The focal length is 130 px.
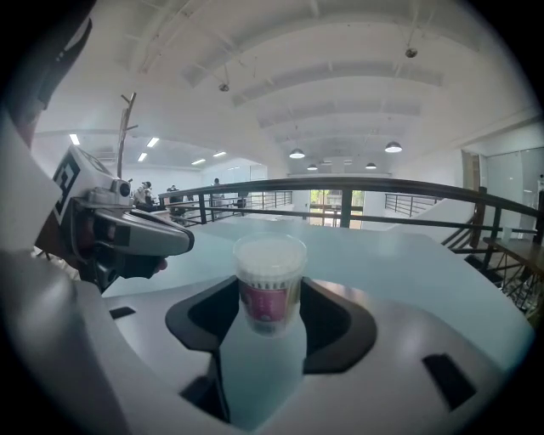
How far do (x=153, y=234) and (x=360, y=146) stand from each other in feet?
22.753

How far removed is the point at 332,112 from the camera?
3400 mm

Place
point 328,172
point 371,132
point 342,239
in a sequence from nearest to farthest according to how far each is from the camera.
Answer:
1. point 342,239
2. point 371,132
3. point 328,172

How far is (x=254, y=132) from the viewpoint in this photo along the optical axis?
4511mm

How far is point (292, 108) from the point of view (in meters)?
3.544

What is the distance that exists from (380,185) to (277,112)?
471.5 centimetres

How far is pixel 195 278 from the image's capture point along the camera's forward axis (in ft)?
0.888

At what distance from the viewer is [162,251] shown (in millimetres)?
99

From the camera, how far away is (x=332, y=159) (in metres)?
5.849

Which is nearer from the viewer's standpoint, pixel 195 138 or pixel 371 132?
pixel 195 138

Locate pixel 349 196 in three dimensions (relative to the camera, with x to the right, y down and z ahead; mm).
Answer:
(458, -107, 686)

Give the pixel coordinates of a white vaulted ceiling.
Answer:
(340, 77)

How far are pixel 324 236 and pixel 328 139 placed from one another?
19.520 feet

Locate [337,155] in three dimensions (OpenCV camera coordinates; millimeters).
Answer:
(3227, -2972, 5647)

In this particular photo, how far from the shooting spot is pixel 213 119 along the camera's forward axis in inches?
119.15

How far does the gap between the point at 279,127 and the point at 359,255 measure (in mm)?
5599

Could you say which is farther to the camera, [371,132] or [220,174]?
[220,174]

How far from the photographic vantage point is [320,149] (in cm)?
554.7
